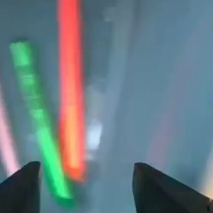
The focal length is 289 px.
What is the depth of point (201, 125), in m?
0.223
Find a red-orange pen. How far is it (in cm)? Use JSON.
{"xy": [70, 81], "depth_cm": 21.3}
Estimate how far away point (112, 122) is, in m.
0.225
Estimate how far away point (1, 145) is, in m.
0.232
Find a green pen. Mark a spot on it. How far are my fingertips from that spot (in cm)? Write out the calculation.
Where the fingertips would meet: pixel (92, 176), depth ≈ 11.0 cm
Green pen: pixel (38, 119), depth ≈ 22.2 cm
Forward = object depth - fingertip depth = 22.2 - 11.0 = 11.2 cm
Right of the fingertips ≈ -3.1 cm
Down from the fingertips ≈ -2.5 cm
Straight-line distance = √(forward² + right² + down²) = √(11.2² + (-3.1)² + (-2.5)²) = 11.9 cm
